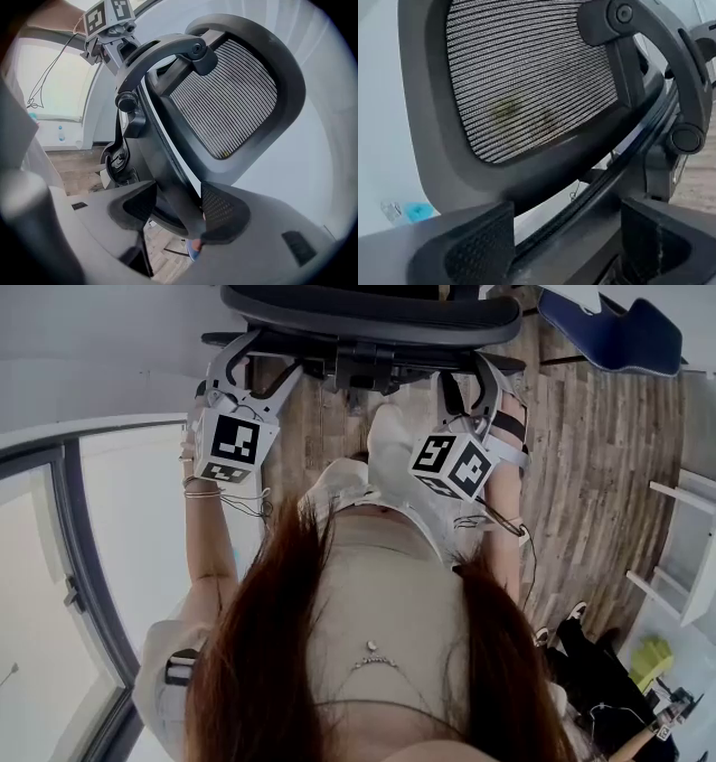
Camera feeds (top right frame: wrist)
(1) Which one is more in the foreground, point (442,152) or point (697,18)?
Solution: Point (442,152)
(2) Can you tell how far point (703,0) is from the camera?
Solution: 1175 millimeters
(3) What's the camera's distance to point (395,99)?
Solution: 740 millimeters
(4) In this image, which is closer: point (692,1) or point (639,236)?
Solution: Point (639,236)
